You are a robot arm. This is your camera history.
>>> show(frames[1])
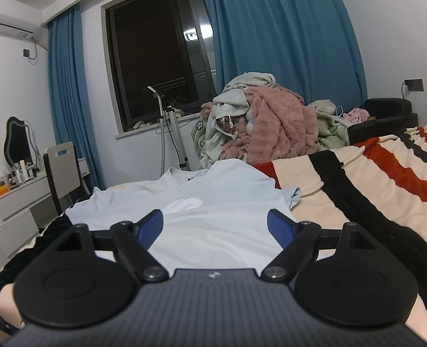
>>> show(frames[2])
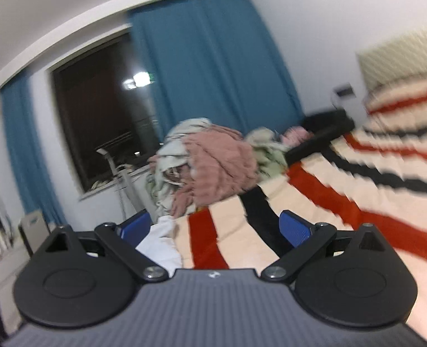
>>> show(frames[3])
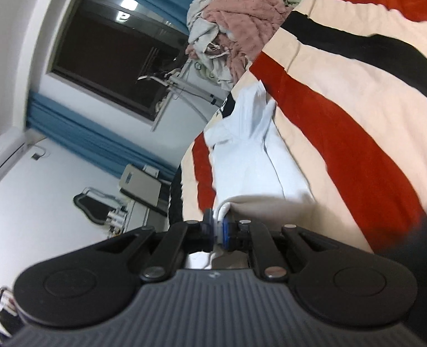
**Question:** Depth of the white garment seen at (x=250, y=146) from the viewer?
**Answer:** 19.1 inches

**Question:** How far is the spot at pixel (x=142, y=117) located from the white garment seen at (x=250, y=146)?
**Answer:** 71.4 inches

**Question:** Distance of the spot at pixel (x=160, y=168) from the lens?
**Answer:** 87.7 inches

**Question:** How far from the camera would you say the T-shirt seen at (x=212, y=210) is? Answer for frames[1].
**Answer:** 17.3 inches

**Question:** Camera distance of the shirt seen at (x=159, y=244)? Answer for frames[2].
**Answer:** 23.2 inches

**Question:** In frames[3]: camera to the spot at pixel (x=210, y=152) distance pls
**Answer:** 29.3 inches

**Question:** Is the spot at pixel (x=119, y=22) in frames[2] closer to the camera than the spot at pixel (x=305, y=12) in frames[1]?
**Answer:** no

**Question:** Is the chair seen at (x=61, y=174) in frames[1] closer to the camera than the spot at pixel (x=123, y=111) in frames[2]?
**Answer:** yes

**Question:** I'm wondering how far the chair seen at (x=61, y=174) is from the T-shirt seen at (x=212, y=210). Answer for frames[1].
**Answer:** 50.7 inches

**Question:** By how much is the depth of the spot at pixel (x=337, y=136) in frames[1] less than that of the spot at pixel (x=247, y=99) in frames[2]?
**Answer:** 28.8 inches

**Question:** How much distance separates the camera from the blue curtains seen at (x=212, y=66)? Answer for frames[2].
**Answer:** 70.5 inches

